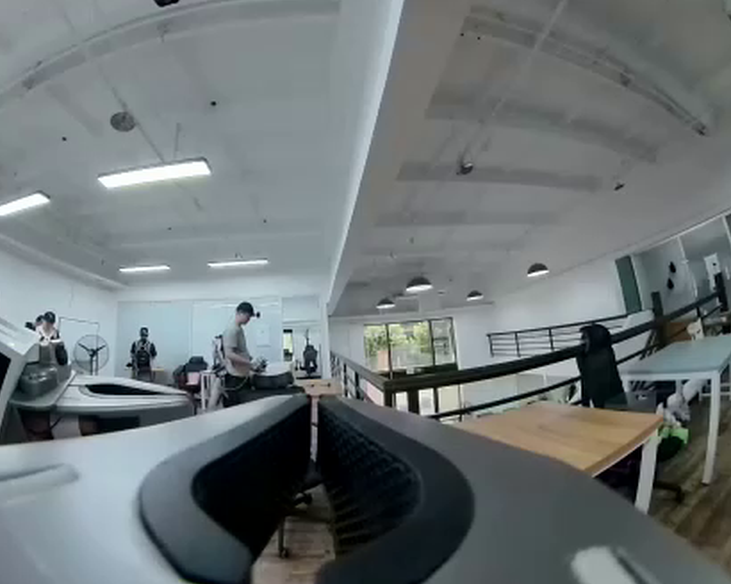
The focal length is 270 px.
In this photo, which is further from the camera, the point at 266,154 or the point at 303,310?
the point at 303,310

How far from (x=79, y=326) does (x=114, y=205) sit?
2.988m

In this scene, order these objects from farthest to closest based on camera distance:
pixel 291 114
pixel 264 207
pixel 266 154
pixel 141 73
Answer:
pixel 264 207 > pixel 266 154 > pixel 291 114 > pixel 141 73

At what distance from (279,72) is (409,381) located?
2.900 metres

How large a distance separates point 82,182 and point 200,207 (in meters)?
2.070

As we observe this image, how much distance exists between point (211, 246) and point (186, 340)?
91.16 inches

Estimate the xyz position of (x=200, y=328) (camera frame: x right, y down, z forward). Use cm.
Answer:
(-374.1, 89.9, 544.9)

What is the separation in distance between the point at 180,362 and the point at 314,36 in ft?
21.047

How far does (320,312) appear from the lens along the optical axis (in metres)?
6.315

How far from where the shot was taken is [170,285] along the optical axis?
541.3cm

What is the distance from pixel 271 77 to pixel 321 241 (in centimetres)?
420.4

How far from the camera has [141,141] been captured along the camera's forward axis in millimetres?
2363

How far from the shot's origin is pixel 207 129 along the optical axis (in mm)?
2525

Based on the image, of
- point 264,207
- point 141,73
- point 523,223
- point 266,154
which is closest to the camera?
point 141,73

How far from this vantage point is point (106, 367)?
4.452m

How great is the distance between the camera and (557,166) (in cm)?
409.6

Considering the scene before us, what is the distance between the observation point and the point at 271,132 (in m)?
2.838

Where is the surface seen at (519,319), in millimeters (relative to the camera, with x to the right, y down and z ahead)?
(4578, 850, 7684)

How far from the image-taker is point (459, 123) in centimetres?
307.2

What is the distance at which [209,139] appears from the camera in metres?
2.698

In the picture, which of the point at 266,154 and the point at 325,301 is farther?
the point at 325,301

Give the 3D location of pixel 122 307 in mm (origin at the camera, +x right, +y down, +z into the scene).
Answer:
(-5818, 478, 4945)

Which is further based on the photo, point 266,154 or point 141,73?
point 266,154
